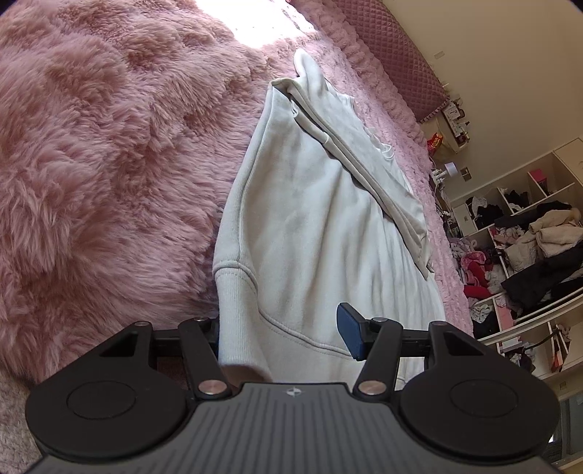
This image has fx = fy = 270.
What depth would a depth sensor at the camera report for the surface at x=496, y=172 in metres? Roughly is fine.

2.3 m

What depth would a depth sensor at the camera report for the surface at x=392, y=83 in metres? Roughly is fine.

1.7 m

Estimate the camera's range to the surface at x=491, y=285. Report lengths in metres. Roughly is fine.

1.9 m

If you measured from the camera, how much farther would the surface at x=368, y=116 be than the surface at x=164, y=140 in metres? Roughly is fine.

0.6 m

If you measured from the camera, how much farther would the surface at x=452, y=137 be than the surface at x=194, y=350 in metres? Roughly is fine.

1.9 m

